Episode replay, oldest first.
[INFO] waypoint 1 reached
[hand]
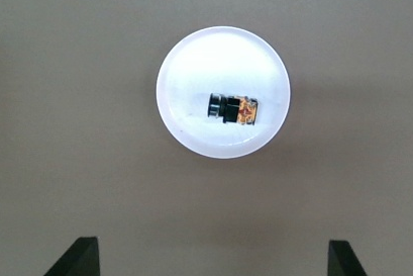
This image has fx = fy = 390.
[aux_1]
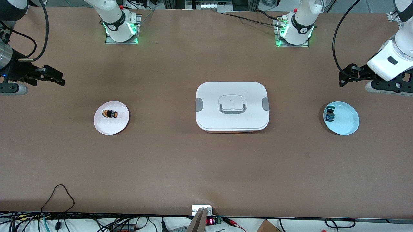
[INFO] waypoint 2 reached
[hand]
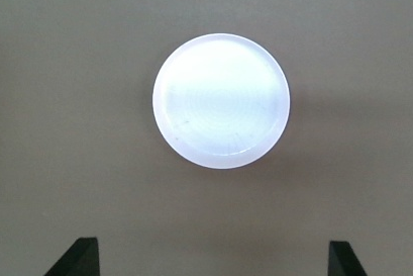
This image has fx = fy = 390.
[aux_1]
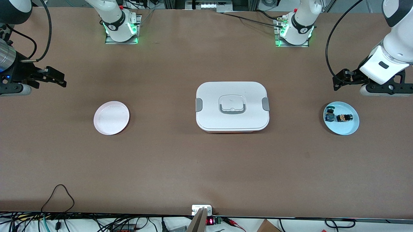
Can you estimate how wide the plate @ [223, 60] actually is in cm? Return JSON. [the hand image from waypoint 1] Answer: {"result_cm": 18.7}
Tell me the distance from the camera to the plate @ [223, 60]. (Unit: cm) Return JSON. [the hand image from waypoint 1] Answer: {"result_cm": 55.0}
